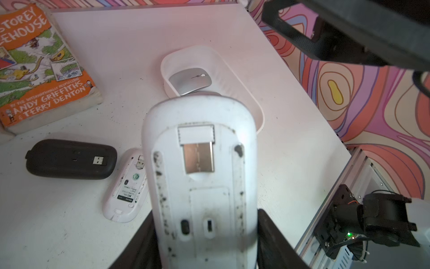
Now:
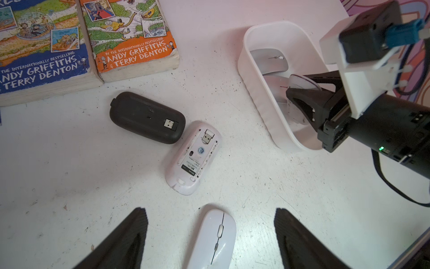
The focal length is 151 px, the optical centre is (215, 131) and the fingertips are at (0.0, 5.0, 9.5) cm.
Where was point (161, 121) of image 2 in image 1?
[88, 160]
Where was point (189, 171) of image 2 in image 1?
[126, 199]
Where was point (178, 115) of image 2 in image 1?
[107, 149]
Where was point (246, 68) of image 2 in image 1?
[170, 92]
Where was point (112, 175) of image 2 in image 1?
[41, 228]
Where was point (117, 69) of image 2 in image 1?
[28, 119]
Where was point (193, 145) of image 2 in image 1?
[127, 174]
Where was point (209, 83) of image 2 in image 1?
[139, 110]
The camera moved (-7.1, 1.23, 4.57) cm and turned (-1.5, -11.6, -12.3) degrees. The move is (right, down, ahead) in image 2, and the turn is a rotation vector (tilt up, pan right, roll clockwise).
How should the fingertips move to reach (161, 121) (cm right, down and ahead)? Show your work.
Match in image 1: (88, 160)
Lens distortion: small
Corrected for the turn = (88, 160) rotated by (1.5, 11.6, 12.3) degrees = (131, 131)
Parallax in x = 131 - 161 = -30 px
Pixels from centre = 131 - 215 = -84 px
Depth = (focal length * move right - pixels from centre * move ahead) / parallax = (151 * (-7.1) - (-84) * 4.57) / (-30) = (-1072.1 - (-383.88)) / (-30) = -688.22 / (-30) = 22.9 cm
Right of the camera = (x - centre x) * depth / focal length = (161 - 215) * 22.9 / 151 = -8.2 cm
Down from the camera = (y - centre y) * depth / focal length = (121 - 131) * 22.9 / 151 = -1.5 cm
Offset = (right, down, depth) - fingertips = (-8.2, -1.5, 22.9) - (0.0, 5.0, 9.5) = (-8.2, -6.5, 13.4) cm
Would closing now pinch that exact spot? no
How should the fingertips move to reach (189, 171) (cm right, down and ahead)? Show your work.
Match in image 1: (126, 199)
Lens distortion: small
Corrected for the turn = (126, 199) rotated by (1.5, 11.6, 12.3) degrees = (153, 173)
Parallax in x = 153 - 189 = -36 px
Pixels from centre = 153 - 215 = -62 px
Depth = (focal length * move right - pixels from centre * move ahead) / parallax = (151 * (-7.1) - (-62) * 4.57) / (-36) = (-1072.1 - (-283.34)) / (-36) = -788.76 / (-36) = 21.9 cm
Right of the camera ~ -3.8 cm
Down from the camera ~ 5.4 cm
Offset = (right, down, depth) - fingertips = (-3.8, 5.4, 21.9) - (0.0, 5.0, 9.5) = (-3.8, 0.4, 12.4) cm
Would closing now pinch that exact spot? no
